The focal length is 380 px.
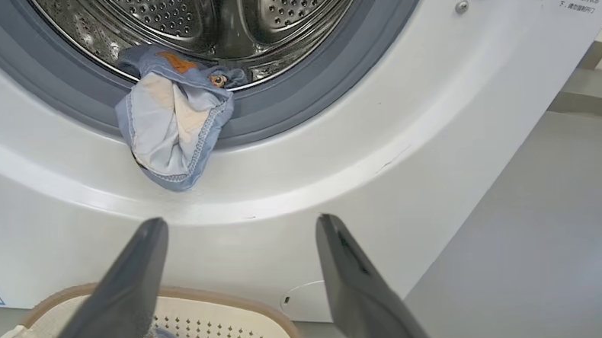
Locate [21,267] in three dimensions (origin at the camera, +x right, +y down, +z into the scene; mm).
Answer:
(-308, 111, 375)

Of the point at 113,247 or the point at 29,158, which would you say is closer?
the point at 29,158

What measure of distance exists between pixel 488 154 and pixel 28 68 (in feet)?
1.25

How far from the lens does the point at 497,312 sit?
24.56 inches

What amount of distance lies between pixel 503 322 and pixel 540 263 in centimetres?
18.1

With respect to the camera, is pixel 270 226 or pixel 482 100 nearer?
pixel 482 100

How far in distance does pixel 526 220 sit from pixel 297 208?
2.127ft

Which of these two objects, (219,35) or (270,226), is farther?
(219,35)

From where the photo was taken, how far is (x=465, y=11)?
26.9 centimetres

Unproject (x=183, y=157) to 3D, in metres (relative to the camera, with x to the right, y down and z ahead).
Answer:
(-0.091, -0.008, 0.284)

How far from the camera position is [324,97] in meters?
0.30

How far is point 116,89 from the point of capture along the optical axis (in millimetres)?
316

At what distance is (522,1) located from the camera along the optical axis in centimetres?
26.0

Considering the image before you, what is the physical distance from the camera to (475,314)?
0.61 m

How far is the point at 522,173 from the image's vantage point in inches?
36.88

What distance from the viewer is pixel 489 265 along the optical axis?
698 millimetres

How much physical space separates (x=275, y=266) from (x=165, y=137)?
21.4cm

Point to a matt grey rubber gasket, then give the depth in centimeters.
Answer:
[398,11], 26.2 centimeters
